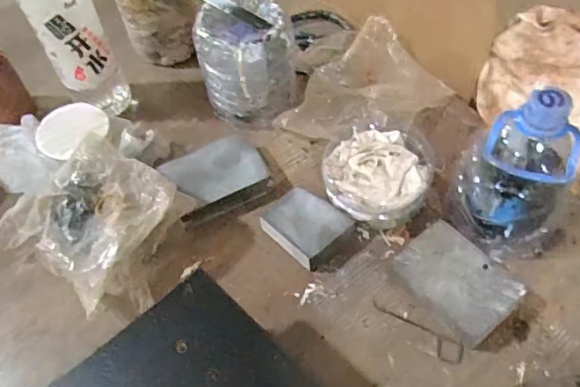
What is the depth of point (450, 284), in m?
0.437
